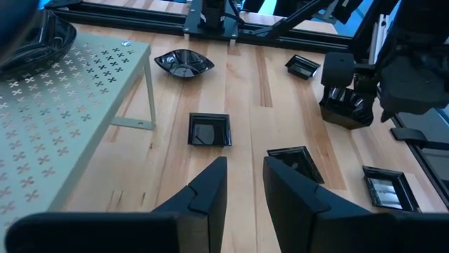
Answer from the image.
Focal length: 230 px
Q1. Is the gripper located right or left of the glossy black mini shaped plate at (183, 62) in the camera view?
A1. Right.

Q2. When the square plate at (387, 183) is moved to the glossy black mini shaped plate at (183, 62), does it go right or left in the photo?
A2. Left.

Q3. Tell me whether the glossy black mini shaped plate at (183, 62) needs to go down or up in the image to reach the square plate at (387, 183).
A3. Down.

